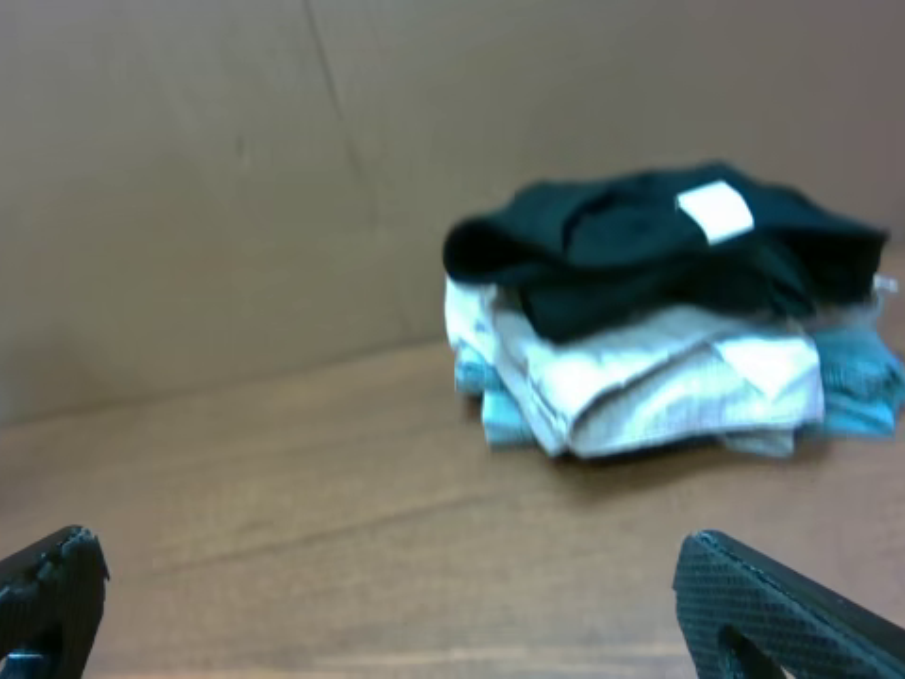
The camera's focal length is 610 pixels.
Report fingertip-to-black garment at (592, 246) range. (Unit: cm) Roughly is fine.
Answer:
30
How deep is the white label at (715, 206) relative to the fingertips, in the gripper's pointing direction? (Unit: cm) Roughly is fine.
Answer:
27
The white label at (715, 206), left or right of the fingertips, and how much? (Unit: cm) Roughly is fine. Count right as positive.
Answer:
18
